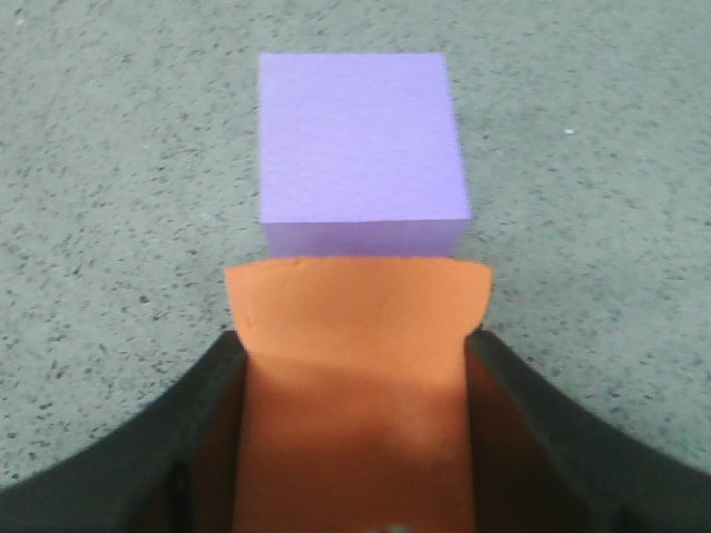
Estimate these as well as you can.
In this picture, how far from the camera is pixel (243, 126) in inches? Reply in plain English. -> Close to 9.3 inches.
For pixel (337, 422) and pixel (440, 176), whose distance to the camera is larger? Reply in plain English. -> Pixel (440, 176) is further away.
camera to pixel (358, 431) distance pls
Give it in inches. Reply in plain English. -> Depth: 4.1 inches.
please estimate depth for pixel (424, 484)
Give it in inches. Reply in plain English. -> Looks like 4.1 inches.
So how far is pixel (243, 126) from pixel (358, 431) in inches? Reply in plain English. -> Estimated: 6.5 inches.
